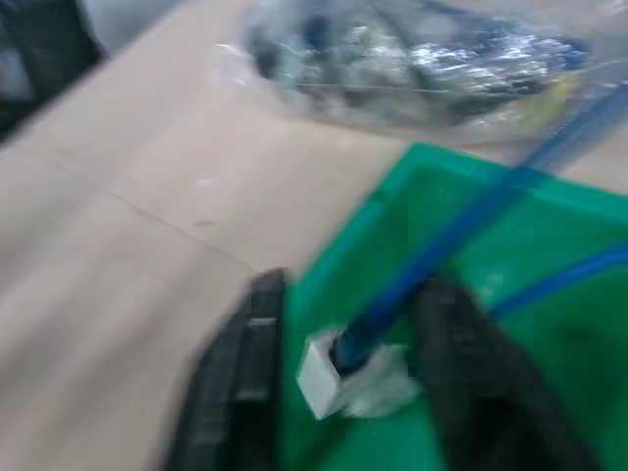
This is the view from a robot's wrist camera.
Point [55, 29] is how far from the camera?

~0.794 m

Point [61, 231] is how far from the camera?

~0.380 m

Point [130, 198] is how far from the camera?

~0.374 m

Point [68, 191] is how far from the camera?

~0.421 m

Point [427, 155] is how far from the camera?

~0.171 m

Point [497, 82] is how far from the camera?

~0.209 m

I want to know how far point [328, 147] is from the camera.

~0.324 m

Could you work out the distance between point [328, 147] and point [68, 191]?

~0.297 m

